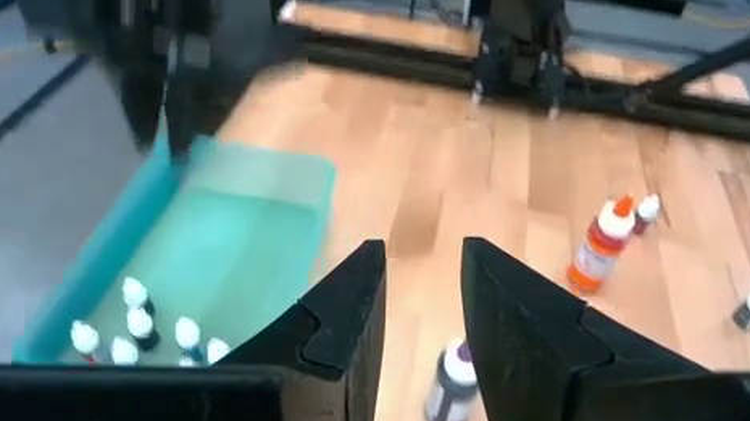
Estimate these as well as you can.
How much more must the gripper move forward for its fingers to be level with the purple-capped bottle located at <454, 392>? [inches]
about 7.4 inches
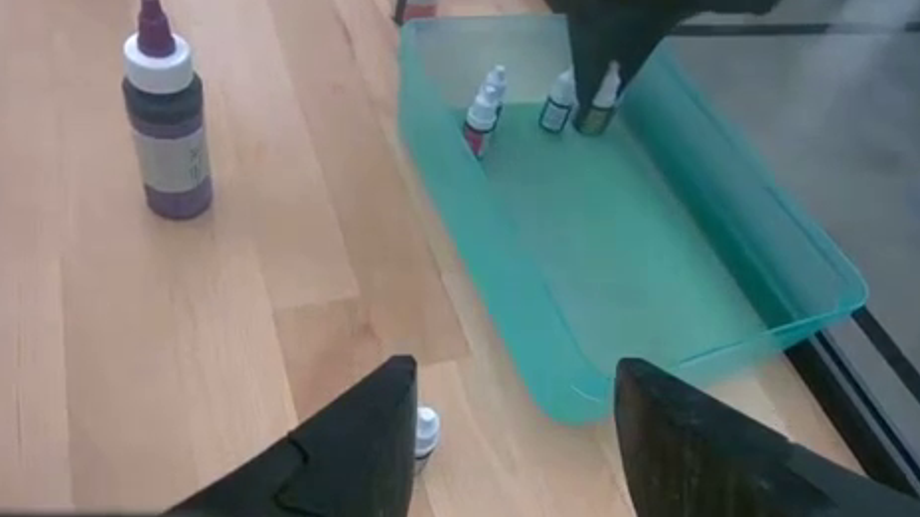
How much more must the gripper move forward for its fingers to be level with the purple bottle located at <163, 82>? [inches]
about 7.8 inches
